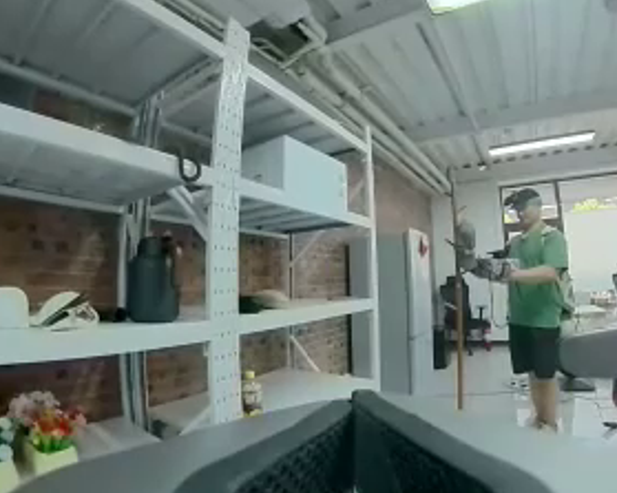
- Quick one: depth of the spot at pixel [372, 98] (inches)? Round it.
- about 121 inches
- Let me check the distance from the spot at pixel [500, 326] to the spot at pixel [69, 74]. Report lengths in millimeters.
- about 5527 millimeters
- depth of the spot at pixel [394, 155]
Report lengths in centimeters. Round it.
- about 358 centimeters
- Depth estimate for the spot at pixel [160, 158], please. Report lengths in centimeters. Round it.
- about 78 centimeters
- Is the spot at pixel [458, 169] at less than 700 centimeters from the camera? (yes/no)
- yes
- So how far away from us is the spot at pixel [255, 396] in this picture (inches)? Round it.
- about 43 inches
